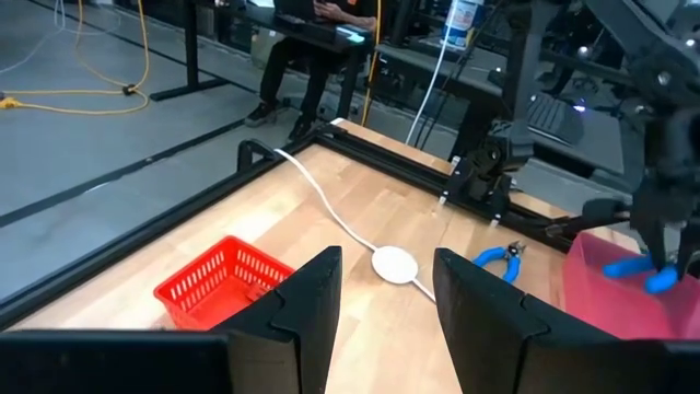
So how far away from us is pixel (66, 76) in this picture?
2.82m
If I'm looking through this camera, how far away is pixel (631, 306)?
0.59m
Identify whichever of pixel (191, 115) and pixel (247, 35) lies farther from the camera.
pixel (247, 35)
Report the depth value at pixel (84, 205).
1.75m
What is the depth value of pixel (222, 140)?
2.56m
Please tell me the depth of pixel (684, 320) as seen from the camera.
0.56m
